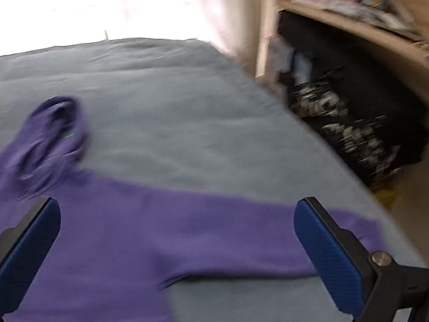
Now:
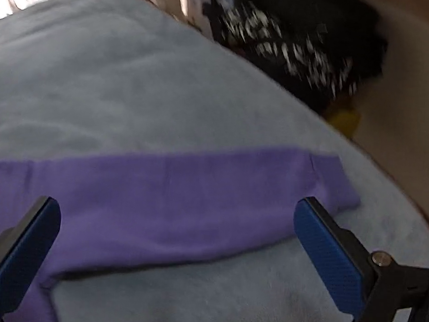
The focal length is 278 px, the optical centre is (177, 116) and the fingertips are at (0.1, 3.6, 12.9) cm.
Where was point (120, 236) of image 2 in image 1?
[230, 253]
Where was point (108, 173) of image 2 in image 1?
[217, 208]
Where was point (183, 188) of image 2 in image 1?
[273, 227]
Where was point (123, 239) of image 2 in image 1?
[232, 255]
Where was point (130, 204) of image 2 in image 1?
[235, 233]
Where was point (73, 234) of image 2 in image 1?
[192, 248]
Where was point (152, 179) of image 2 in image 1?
[251, 218]
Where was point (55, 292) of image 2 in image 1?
[172, 288]
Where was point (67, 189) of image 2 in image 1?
[183, 215]
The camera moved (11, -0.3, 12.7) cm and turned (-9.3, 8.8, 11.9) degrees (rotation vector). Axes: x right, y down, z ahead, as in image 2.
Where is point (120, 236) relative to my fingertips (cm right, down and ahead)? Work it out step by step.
Match in image 1: (230, 253)
Lens distortion: too large to triangulate
Estimated depth ~ 26.6 cm
Right of the camera ~ -5.9 cm
Down from the camera ~ 12.5 cm
Offset = (right, down, depth) - fingertips = (-5.9, 12.5, 26.6) - (0.1, 3.6, 12.9) = (-6.0, 8.9, 13.7) cm
Is that point where the fingertips would close? no
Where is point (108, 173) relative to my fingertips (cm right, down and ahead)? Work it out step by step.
Match in image 1: (217, 208)
Lens distortion: too large to triangulate
Estimated depth ~ 34.9 cm
Right of the camera ~ -9.0 cm
Down from the camera ~ 7.5 cm
Offset = (right, down, depth) - fingertips = (-9.0, 7.5, 34.9) - (0.1, 3.6, 12.9) = (-9.1, 3.9, 22.0) cm
Is that point where the fingertips would close? no
